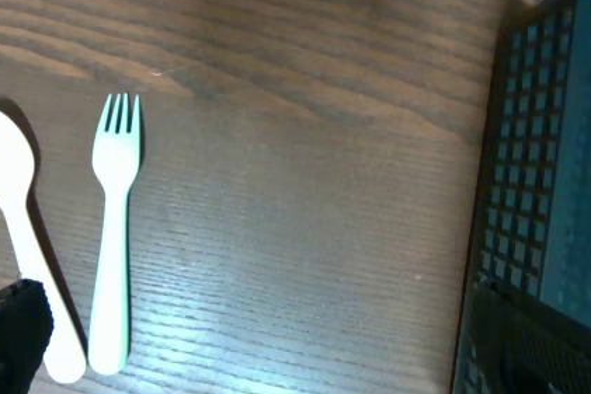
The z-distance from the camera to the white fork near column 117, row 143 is 253 millimetres.
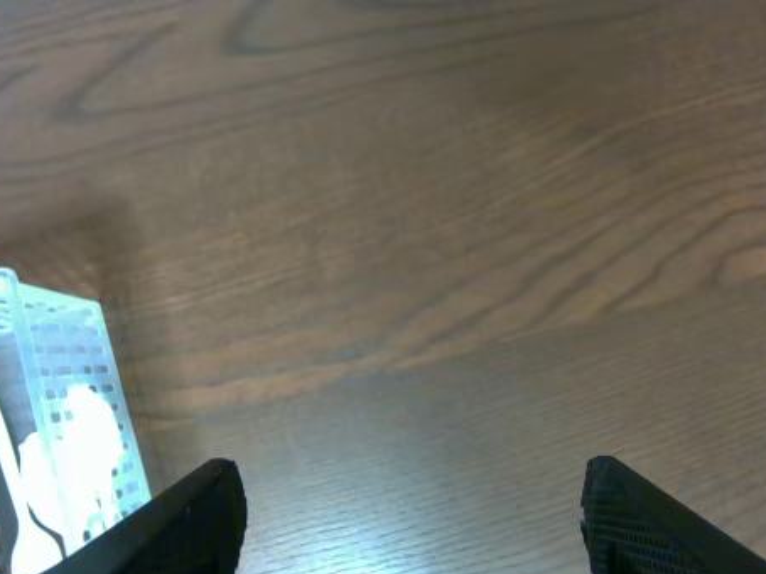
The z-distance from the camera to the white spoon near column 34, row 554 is 370 millimetres.
